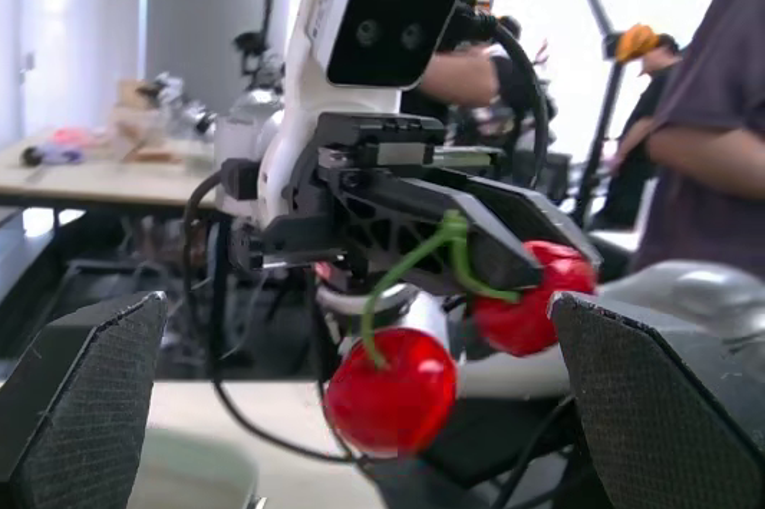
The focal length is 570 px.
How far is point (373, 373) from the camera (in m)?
0.14
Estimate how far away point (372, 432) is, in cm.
14.4
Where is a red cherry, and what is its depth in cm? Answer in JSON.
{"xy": [389, 410], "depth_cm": 14.0}
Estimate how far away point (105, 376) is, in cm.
7.5
